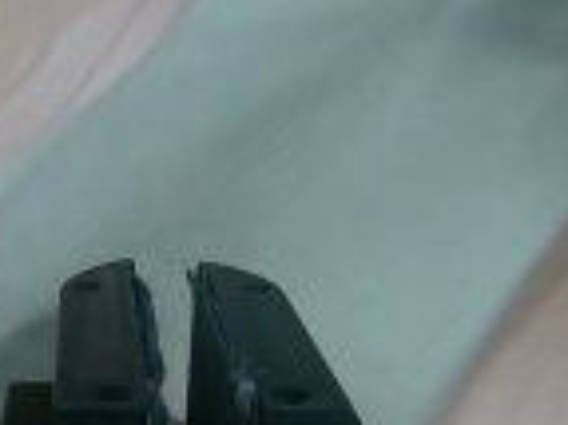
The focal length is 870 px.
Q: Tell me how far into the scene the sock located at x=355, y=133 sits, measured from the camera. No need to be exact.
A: 0.15 meters
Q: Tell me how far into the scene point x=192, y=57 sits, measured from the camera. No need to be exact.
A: 0.16 meters
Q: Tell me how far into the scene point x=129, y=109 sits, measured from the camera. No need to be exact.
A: 0.15 meters
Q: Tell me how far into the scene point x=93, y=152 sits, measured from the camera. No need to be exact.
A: 0.14 meters
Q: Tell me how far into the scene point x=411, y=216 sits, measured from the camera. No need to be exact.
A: 0.15 meters
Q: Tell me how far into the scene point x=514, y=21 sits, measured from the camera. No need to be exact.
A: 0.17 meters
